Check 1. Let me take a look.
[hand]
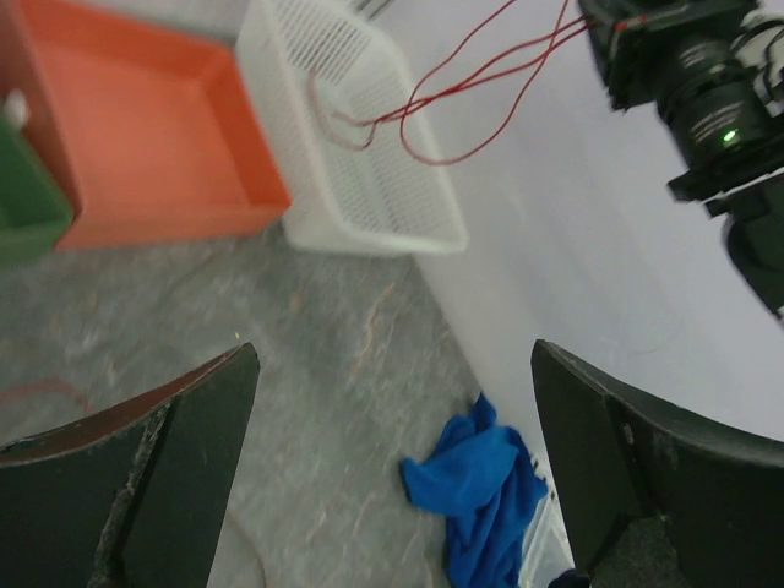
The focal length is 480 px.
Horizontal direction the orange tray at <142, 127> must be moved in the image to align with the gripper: right.
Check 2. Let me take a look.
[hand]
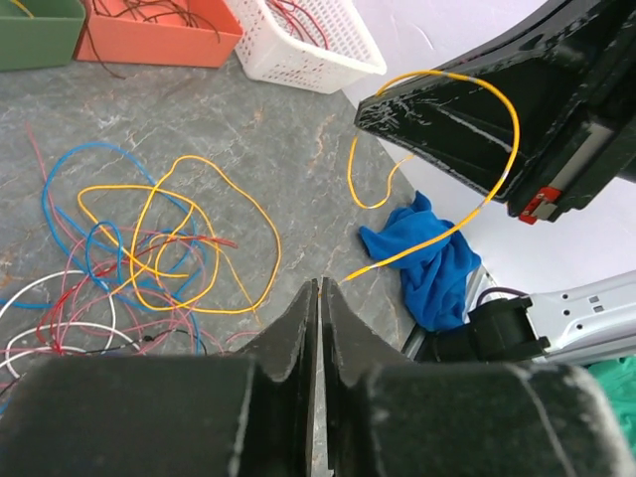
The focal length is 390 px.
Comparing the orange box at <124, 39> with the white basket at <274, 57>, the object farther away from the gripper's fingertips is the white basket.
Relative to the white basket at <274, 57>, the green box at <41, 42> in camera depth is closer.
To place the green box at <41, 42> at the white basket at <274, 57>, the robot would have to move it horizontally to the right in the image.
